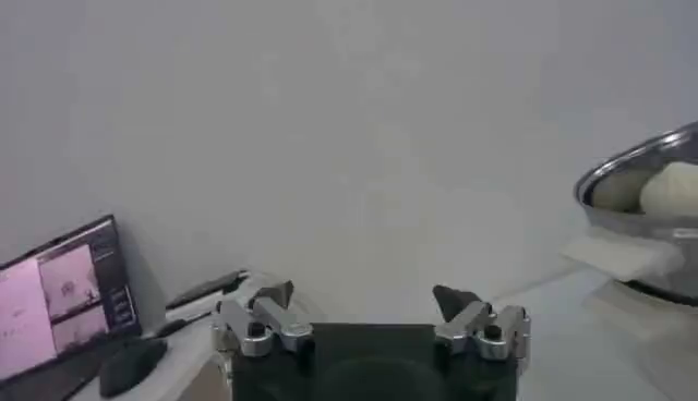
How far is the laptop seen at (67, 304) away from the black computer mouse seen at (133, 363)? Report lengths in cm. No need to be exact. 41 cm
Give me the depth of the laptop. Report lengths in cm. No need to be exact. 74 cm
